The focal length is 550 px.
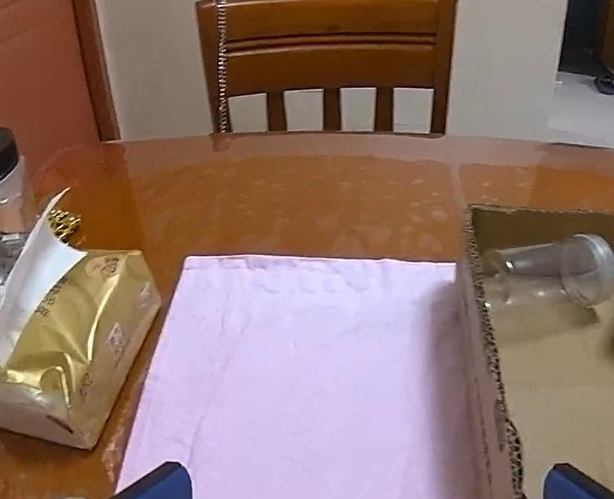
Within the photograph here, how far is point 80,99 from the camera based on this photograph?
1.974 meters

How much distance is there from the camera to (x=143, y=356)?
0.370 meters

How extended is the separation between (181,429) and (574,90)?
130.09 inches

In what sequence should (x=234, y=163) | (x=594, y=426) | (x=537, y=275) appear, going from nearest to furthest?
(x=594, y=426) < (x=537, y=275) < (x=234, y=163)

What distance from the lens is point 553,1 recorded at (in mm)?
1768

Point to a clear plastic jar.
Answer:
(550, 277)

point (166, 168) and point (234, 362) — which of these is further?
point (166, 168)

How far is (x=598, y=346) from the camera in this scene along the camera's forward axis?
0.334 m

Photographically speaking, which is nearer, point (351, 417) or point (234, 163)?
point (351, 417)

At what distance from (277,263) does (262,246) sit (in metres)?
0.033

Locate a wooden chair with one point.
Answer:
[327, 58]

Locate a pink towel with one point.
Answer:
(300,374)

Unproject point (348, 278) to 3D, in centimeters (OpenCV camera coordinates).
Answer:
(3.2, 2.2, 41.9)

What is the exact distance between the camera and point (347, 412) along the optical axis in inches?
12.59

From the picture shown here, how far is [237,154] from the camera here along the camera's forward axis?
0.607m

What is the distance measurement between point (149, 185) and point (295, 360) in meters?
0.301

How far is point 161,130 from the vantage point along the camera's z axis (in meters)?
2.237

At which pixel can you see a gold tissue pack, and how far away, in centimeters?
[63, 344], 30.6 centimeters

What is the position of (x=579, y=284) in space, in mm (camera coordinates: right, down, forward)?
(188, 20, 349)

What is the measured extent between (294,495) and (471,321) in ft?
0.478

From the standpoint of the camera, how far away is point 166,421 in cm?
32.2
